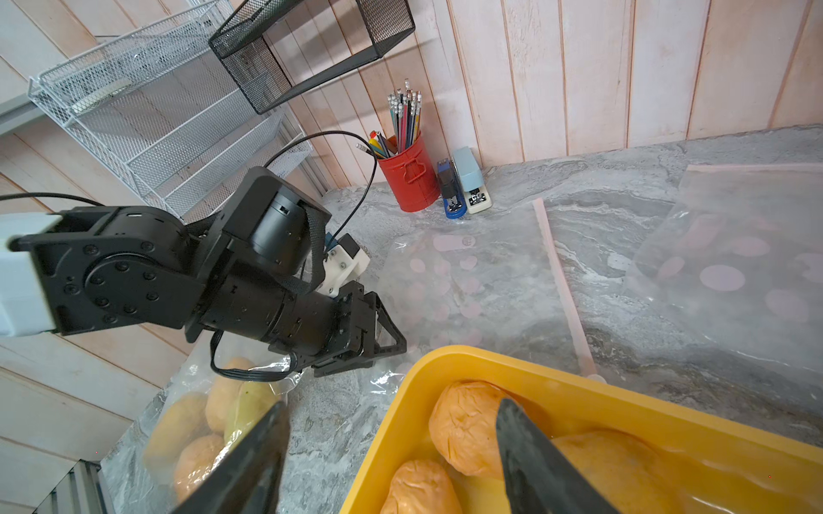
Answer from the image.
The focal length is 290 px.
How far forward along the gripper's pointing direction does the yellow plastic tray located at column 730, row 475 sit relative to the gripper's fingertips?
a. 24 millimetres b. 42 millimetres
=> b
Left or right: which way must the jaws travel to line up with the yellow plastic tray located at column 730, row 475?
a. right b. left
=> a
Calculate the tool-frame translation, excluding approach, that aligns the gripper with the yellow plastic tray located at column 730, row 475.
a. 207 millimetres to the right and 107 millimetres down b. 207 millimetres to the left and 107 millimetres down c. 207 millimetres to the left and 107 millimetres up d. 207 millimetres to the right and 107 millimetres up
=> a
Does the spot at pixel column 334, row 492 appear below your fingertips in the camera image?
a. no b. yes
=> b
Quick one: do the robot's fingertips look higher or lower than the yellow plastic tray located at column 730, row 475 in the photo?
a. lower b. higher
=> b
